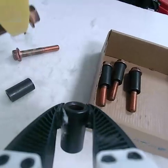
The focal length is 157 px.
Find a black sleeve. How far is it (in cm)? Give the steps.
Position in the image: (73, 131)
Edges: (65, 151), (78, 102)
Size in the image = √((78 − 65)² + (151 − 102)²) = 51 px
Real size ≈ 4.1 cm
Depth = focal length × real size / size in the image = 157 × 4.1 / 51 = 12.6 cm
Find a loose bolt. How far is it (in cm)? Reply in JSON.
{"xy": [35, 51], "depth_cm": 24.4}
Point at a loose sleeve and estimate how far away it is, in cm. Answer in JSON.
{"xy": [20, 89], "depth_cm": 19.7}
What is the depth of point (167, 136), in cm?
21.4
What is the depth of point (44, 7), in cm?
32.4
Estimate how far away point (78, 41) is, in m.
0.288
